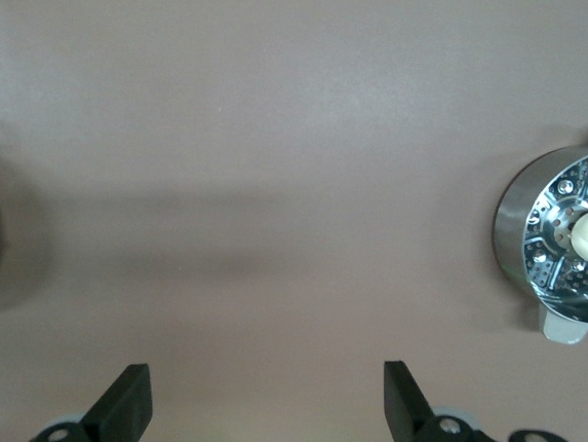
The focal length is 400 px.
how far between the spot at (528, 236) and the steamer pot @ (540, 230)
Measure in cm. ~1.7 cm
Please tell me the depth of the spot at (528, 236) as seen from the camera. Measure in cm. ~56.4 cm
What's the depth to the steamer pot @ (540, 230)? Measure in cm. ~56.1 cm
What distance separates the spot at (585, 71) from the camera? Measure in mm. ~529 mm
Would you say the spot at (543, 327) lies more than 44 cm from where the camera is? yes
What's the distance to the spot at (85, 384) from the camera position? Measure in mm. ~634 mm
